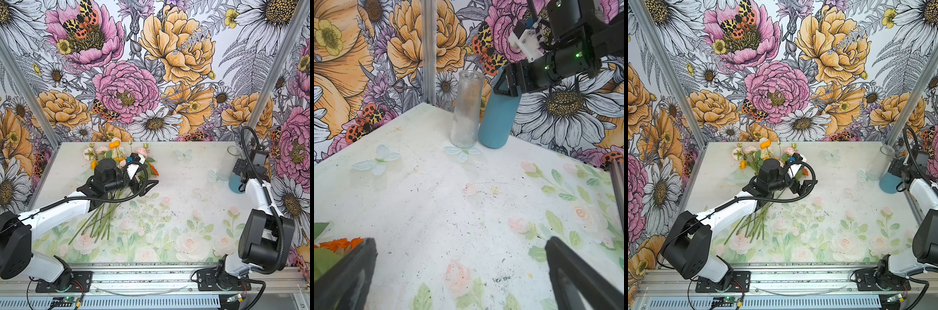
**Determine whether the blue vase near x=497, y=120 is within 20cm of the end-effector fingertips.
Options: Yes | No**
No

